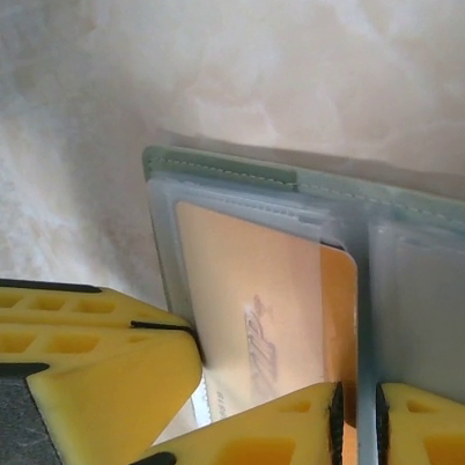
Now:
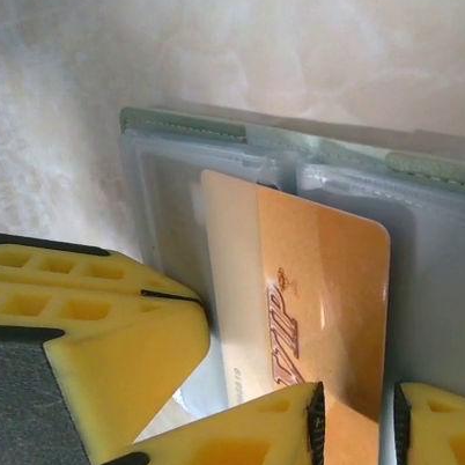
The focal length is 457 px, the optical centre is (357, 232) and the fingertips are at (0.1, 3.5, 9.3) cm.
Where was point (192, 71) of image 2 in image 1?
[212, 121]
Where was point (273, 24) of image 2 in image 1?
[306, 74]
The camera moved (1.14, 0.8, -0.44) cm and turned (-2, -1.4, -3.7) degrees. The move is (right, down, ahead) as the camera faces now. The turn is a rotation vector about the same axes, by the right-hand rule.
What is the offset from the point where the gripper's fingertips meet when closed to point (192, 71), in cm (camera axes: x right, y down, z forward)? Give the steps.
Match in image 1: (212, 121)
Lens distortion: small
Corrected for the turn = (212, 121) rotated by (2, 1.4, 3.7) degrees = (231, 96)
Parallax in x = 231 - 192 = 39 px
Pixels from centre = 231 - 357 = -126 px
Depth = (focal length × move right - pixels from centre × move ahead) / parallax = (457 × 1.14 - (-126) × (-0.44)) / 39 = (520.98 - 55.44) / 39 = 465.54 / 39 = 11.9 cm
Right of the camera = (x - centre x) × depth / focal length = (192 - 357) × 11.9 / 457 = -4.3 cm
Down from the camera = (y - centre y) × depth / focal length = (71 - 232) × 11.9 / 457 = -4.2 cm
Offset = (right, down, depth) - fingertips = (-4.3, -4.2, 11.9) - (0.1, 3.5, 9.3) = (-4.4, -7.7, 2.6) cm
Between the fingers? no
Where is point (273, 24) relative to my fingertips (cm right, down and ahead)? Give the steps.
Match in image 1: (306, 74)
Lens distortion: small
Corrected for the turn = (306, 74) rotated by (2, 1.4, 3.7) degrees = (328, 54)
Parallax in x = 328 - 273 = 55 px
Pixels from centre = 328 - 357 = -29 px
Depth = (focal length × move right - pixels from centre × move ahead) / parallax = (457 × 1.14 - (-29) × (-0.44)) / 55 = (520.98 - 12.76) / 55 = 508.22 / 55 = 9.2 cm
Right of the camera = (x - centre x) × depth / focal length = (273 - 357) × 9.2 / 457 = -1.7 cm
Down from the camera = (y - centre y) × depth / focal length = (24 - 232) × 9.2 / 457 = -4.2 cm
Offset = (right, down, depth) - fingertips = (-1.7, -4.2, 9.2) - (0.1, 3.5, 9.3) = (-1.8, -7.7, -0.1) cm
Between the fingers? no
